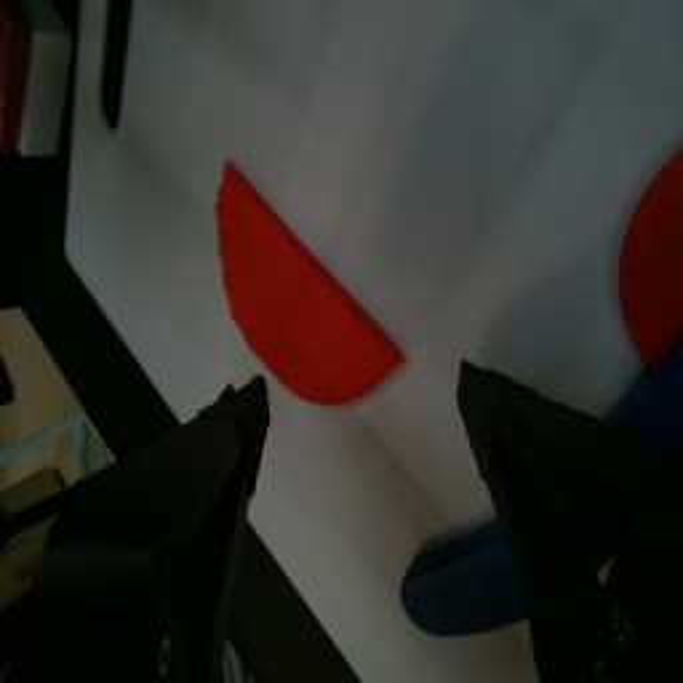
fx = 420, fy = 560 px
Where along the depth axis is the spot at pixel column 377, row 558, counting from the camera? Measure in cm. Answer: 21.3 cm.
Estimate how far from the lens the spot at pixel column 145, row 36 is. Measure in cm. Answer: 23.3 cm or so.
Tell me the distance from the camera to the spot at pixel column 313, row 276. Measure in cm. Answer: Roughly 19.8 cm from the viewpoint.
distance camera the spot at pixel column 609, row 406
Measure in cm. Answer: Around 14.2 cm.
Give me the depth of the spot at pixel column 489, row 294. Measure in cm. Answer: 15.7 cm, roughly.
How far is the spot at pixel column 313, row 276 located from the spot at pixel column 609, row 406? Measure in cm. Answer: About 12.5 cm apart.
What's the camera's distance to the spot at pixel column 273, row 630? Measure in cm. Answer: Close to 27.3 cm.
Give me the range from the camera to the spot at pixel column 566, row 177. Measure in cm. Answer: 13.6 cm, roughly.
